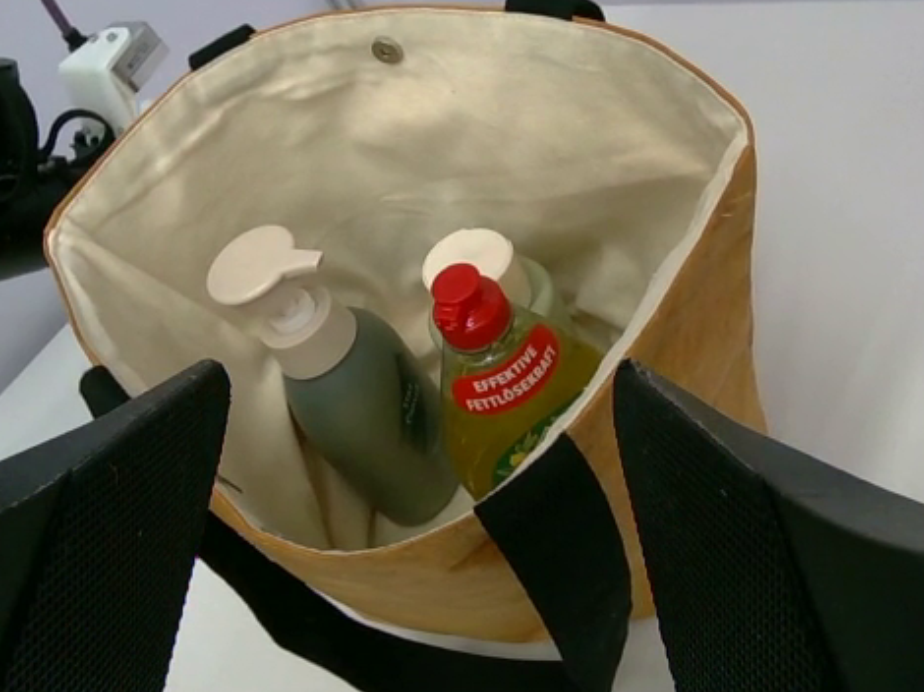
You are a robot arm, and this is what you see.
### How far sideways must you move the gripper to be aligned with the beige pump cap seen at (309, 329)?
left by 5.5 centimetres

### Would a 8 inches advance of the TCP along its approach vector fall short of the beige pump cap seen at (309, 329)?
no

